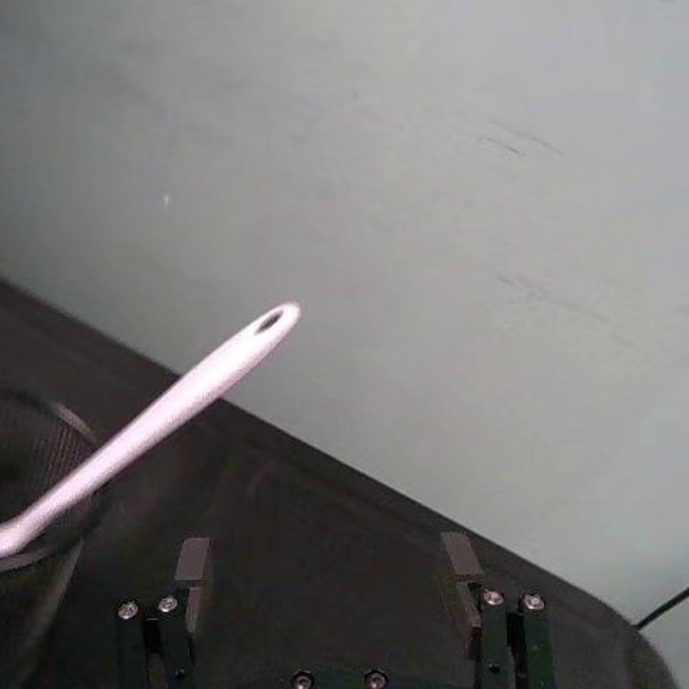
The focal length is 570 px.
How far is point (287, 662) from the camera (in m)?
0.293
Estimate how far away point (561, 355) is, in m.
0.684
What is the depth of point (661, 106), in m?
0.574
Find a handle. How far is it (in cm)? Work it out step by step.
Pixel: (218, 372)
Opposite edges: (23, 535), (297, 306)
Size in pixels = √((297 − 23)² + (535 − 306)²) = 357 px
Physical size ≈ 12.9 cm
Depth = focal length × physical size ÷ size in pixels = 570 × 12.9 ÷ 357 = 20.6 cm
